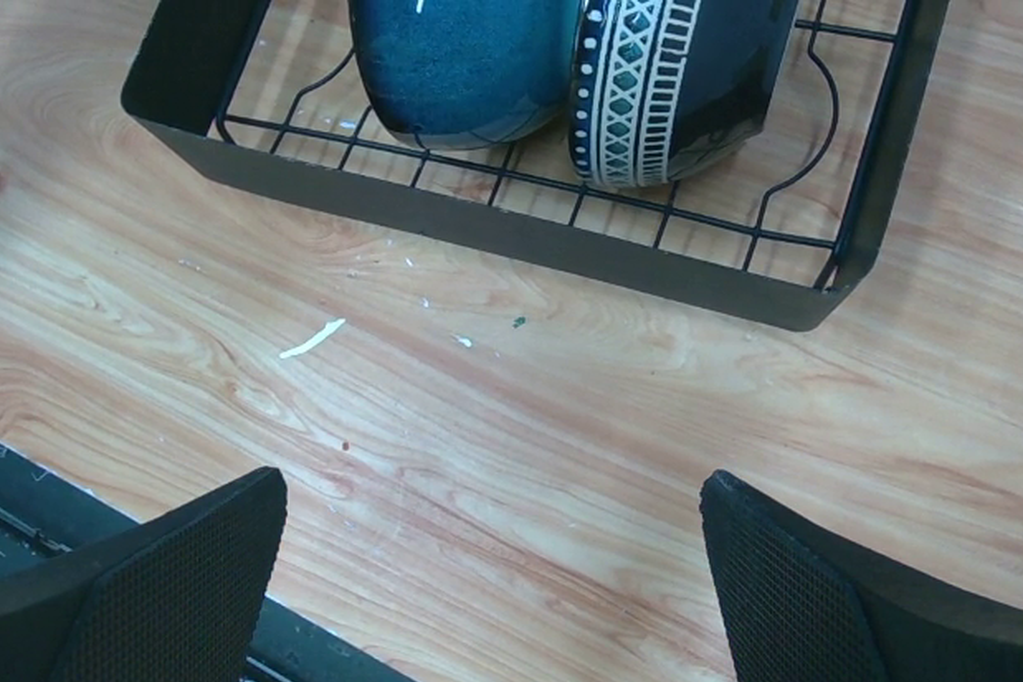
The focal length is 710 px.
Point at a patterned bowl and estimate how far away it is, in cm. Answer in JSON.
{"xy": [678, 61], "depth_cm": 21.2}
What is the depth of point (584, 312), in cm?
30.7
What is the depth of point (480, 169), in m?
0.299
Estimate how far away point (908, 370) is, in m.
0.281
